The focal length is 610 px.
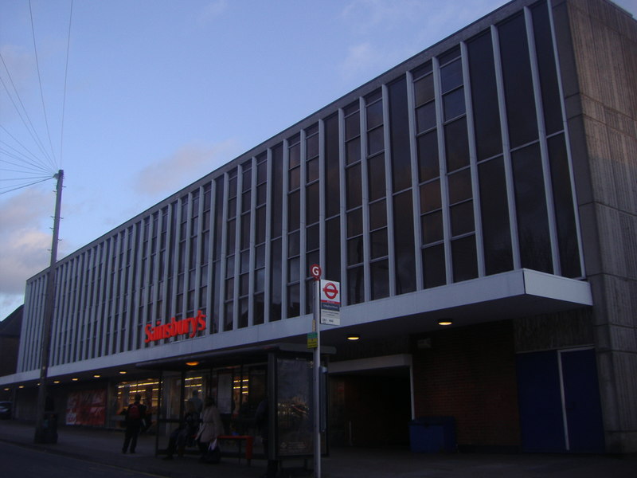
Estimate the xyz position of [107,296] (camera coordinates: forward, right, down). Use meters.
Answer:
(40.78, -13.98, 3.83)

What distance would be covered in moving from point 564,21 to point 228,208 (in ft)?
59.7

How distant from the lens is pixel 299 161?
26.6m

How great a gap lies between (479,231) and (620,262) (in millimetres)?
3924

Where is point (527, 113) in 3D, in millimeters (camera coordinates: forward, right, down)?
(17781, 6051, -3631)

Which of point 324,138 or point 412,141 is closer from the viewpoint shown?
point 412,141

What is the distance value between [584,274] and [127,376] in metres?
28.7

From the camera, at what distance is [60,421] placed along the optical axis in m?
46.0

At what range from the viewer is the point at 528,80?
59.1ft

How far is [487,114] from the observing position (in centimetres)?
1886

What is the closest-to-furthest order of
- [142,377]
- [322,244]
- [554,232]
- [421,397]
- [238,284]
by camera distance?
[554,232] < [421,397] < [322,244] < [238,284] < [142,377]

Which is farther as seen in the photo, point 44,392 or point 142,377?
point 142,377

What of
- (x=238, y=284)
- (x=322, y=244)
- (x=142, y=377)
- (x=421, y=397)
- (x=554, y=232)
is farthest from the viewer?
(x=142, y=377)

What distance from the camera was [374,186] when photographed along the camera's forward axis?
73.5ft

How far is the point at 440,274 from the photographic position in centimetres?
1928

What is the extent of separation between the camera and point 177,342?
1048 inches

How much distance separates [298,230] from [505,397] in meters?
11.6

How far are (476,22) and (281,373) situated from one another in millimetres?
13125

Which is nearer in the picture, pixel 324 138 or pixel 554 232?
pixel 554 232

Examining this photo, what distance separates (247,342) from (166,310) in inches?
521

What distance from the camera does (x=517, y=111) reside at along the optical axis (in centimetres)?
1808

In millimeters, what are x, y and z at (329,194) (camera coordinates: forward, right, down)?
(24516, 429, -1764)

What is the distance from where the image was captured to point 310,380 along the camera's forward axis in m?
14.1
